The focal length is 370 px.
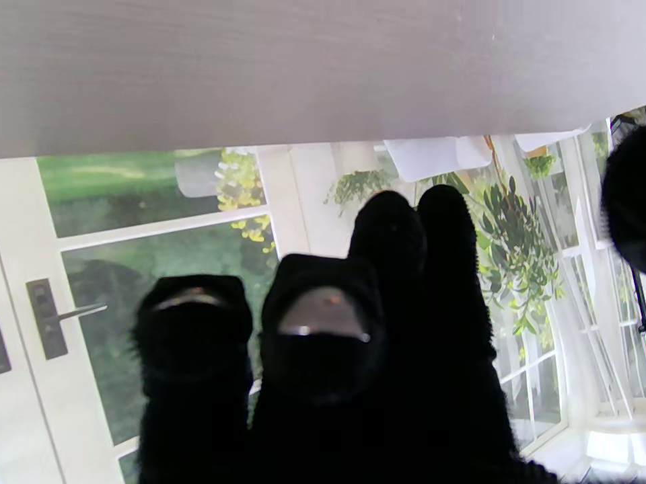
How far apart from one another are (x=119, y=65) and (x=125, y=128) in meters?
0.107

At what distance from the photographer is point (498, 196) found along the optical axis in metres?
0.750

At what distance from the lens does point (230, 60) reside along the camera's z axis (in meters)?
0.252

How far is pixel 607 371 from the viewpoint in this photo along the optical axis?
92.6cm

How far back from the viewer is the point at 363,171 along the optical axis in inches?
21.73

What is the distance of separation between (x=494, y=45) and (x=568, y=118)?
1.784ft

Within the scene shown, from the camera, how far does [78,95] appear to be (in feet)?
0.848

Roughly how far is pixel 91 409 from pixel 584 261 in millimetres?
1079

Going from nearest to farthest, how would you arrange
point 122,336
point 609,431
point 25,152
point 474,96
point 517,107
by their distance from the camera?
1. point 25,152
2. point 122,336
3. point 474,96
4. point 517,107
5. point 609,431

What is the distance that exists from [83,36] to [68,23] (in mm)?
11

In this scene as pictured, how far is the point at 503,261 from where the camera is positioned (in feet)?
2.364

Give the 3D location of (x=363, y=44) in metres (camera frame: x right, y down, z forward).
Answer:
(0.030, -0.144, 0.264)

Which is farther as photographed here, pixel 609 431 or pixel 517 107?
pixel 609 431

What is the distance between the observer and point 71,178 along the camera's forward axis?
369mm

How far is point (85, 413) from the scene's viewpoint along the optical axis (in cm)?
36.4

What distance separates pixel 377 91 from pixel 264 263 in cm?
24.4

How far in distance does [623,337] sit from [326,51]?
1212 millimetres

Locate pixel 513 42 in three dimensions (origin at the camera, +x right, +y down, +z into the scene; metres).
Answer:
(0.167, -0.175, 0.308)

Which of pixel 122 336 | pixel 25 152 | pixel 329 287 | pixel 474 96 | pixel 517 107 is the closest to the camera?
pixel 329 287

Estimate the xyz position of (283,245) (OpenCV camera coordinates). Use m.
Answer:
(-0.050, 0.005, 0.486)

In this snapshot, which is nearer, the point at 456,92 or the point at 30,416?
the point at 30,416

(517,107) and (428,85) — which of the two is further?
(517,107)

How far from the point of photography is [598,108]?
2.195 feet
